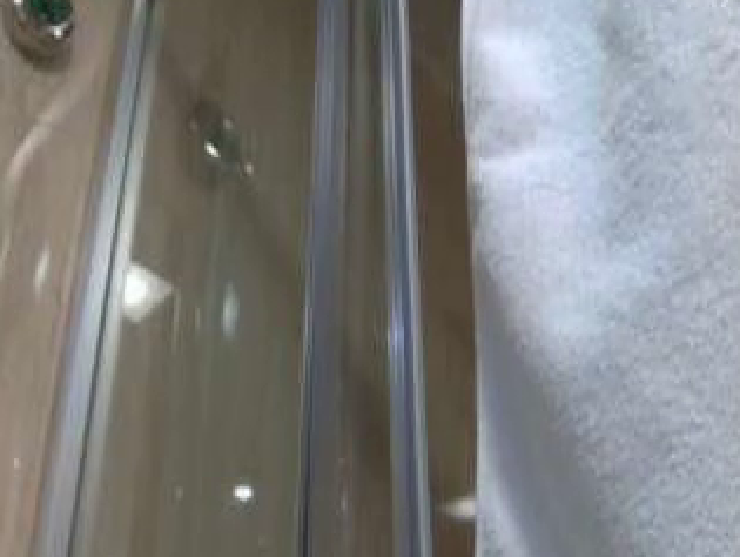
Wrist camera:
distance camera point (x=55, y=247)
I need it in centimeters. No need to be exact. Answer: 87 cm
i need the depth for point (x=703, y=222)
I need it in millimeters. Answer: 344 mm
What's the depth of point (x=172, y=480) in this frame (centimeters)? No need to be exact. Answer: 74 cm
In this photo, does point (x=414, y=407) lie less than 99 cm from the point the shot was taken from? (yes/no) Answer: yes
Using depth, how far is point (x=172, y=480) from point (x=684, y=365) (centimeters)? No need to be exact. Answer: 54 cm
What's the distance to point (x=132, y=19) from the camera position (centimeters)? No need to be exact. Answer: 104 cm
